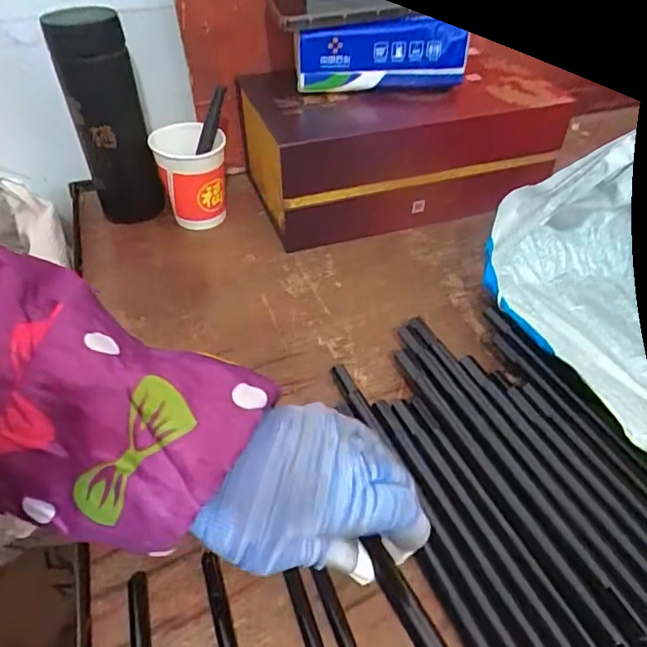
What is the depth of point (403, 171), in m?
0.478
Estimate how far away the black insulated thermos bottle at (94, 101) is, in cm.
48.7
